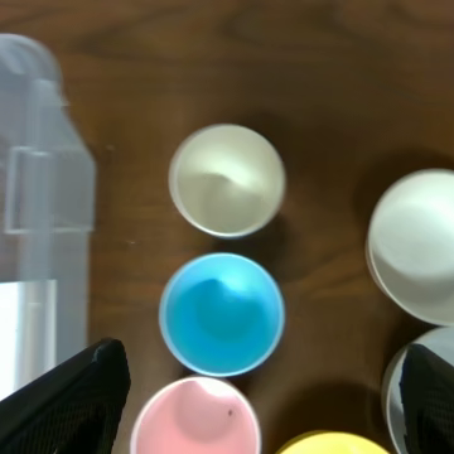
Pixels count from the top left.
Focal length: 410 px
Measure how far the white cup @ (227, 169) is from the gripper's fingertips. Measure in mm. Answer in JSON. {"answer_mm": 251}
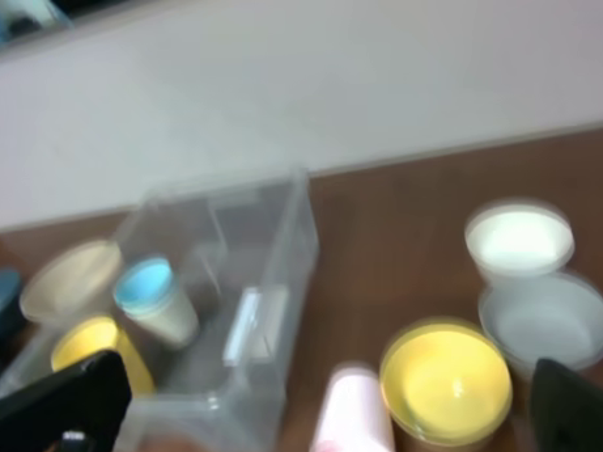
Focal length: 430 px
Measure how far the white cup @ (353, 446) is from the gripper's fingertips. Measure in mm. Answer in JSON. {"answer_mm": 317}
